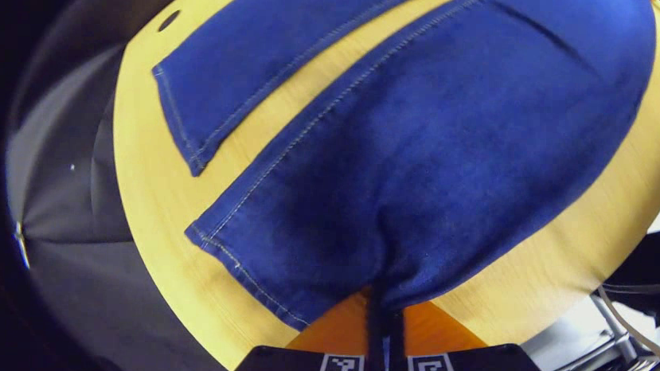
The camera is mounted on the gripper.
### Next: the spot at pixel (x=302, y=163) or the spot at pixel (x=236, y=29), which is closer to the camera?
The spot at pixel (x=302, y=163) is nearer the lens.

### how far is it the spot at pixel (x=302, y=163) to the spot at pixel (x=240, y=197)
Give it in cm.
Roughly 5.3 cm in a straight line.

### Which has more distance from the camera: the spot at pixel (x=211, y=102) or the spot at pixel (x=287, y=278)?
I think the spot at pixel (x=211, y=102).

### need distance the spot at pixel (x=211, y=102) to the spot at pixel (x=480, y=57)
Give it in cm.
About 20.5 cm apart.

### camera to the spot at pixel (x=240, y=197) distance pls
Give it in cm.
16.5 cm.

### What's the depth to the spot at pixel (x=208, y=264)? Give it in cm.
Maybe 17.5 cm.

